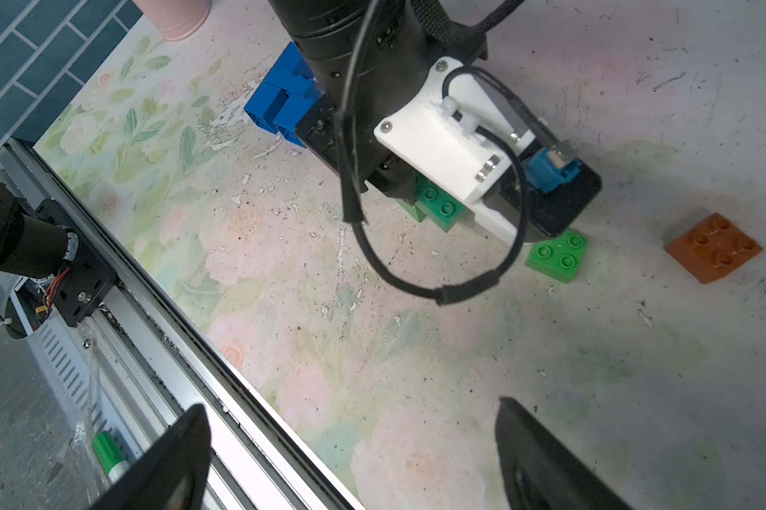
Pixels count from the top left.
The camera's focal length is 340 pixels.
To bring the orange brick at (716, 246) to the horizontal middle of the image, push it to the left.
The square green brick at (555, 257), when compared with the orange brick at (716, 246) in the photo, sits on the left.
